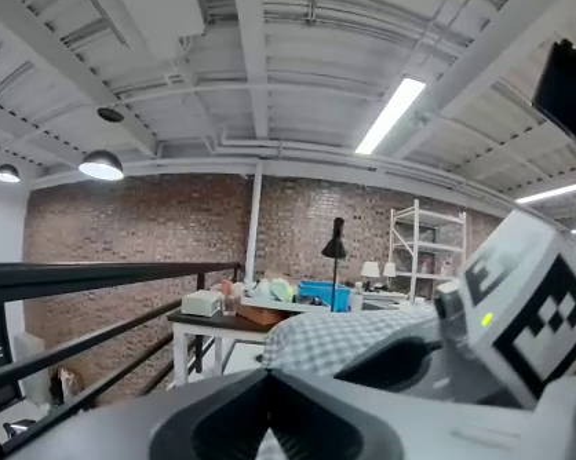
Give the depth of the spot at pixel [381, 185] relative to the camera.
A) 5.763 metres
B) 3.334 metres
B
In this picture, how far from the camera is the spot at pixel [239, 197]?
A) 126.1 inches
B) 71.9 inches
A
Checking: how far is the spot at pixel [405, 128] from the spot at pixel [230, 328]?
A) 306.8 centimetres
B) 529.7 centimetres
A
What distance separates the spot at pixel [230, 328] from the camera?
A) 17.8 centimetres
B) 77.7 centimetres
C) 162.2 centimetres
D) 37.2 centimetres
B
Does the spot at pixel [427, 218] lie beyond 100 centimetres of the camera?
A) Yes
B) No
A
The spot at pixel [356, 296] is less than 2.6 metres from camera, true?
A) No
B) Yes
B
